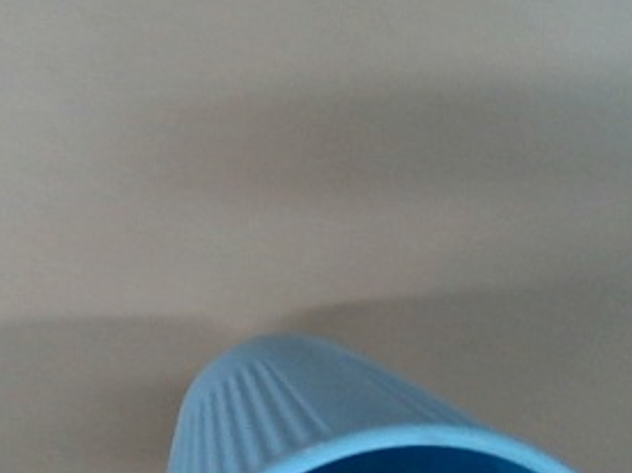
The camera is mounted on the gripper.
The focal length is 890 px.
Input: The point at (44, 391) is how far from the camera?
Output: About 0.261 m
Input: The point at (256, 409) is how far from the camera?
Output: About 0.160 m
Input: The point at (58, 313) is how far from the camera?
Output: About 0.258 m
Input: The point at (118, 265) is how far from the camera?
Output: About 0.259 m
